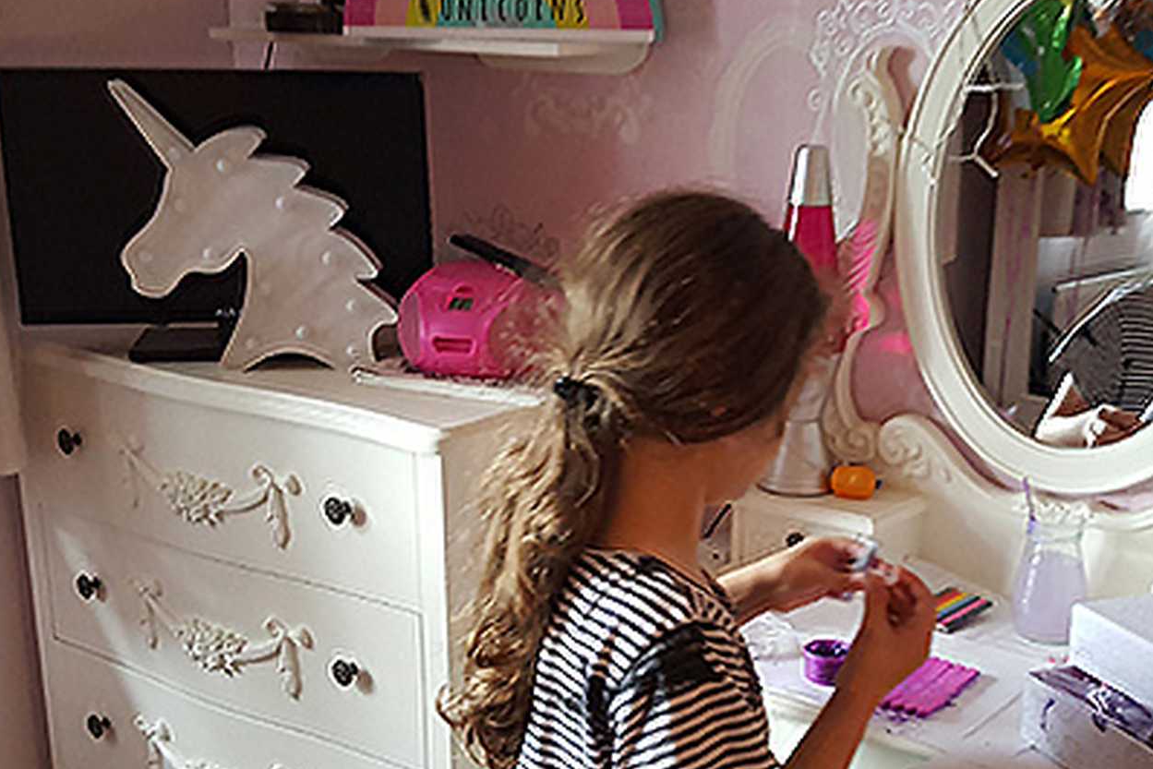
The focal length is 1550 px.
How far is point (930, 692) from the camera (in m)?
1.42
